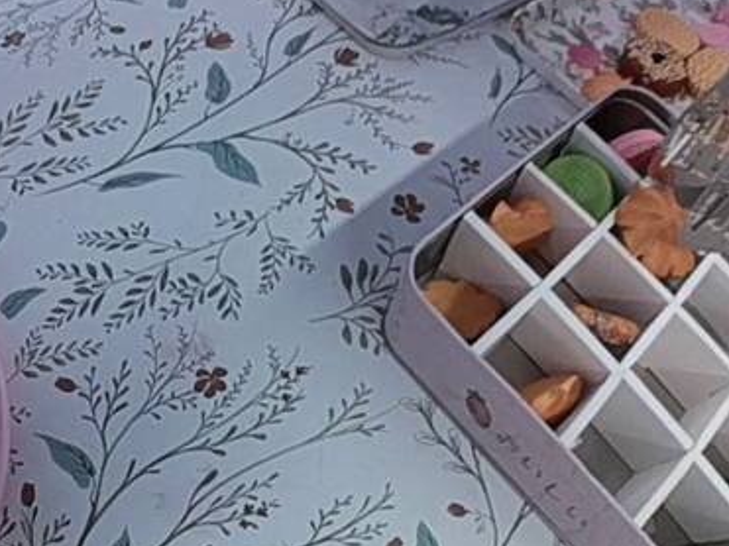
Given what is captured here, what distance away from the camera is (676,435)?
0.238 m

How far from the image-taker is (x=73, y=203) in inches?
11.99

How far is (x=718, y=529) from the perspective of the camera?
0.778 ft

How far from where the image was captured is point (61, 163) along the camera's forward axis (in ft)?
1.029

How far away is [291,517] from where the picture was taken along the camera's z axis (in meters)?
0.255

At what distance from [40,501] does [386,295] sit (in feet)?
0.580

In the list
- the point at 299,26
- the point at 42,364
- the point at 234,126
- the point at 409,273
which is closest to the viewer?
the point at 409,273

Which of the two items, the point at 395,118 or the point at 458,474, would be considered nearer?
the point at 458,474

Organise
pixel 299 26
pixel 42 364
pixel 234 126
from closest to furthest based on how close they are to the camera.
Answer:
pixel 42 364 → pixel 234 126 → pixel 299 26

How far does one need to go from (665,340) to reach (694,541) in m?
0.090

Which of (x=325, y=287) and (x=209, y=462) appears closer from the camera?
(x=209, y=462)

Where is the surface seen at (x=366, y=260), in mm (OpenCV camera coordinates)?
(1, -6, 313)

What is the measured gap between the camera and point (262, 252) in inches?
12.09

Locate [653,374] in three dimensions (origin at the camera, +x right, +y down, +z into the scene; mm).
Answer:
(135, 46, 291)

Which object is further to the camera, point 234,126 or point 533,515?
point 234,126

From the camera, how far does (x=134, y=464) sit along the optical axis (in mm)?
255

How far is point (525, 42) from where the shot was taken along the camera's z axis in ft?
1.295

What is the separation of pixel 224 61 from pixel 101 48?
0.075 metres

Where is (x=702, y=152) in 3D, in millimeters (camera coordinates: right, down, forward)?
(133, -48, 239)

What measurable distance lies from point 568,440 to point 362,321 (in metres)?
0.108

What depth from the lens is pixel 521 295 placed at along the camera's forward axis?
0.267 metres

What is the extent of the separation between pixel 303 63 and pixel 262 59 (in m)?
0.023

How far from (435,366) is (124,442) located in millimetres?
131
